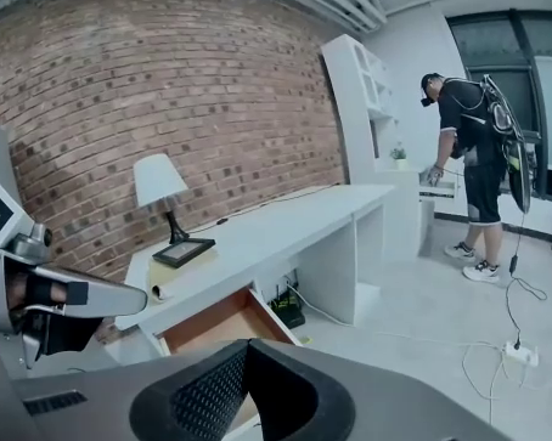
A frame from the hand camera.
Give me the direct distance from the spot at pixel (289,293) to the drawer at pixel (217,322).
[1] 81.4 cm
[2] 122.4 cm
[3] 54.2 cm
-> 1
Which of these two is further from the camera: the drawer at pixel (217,322), the spot at pixel (407,154)?
[1] the drawer at pixel (217,322)
[2] the spot at pixel (407,154)
-> 2
Can you measure the spot at pixel (285,117) to the spot at pixel (407,154)?
[1] 174.4 cm
[2] 119.9 cm
[3] 253.6 cm
-> 1
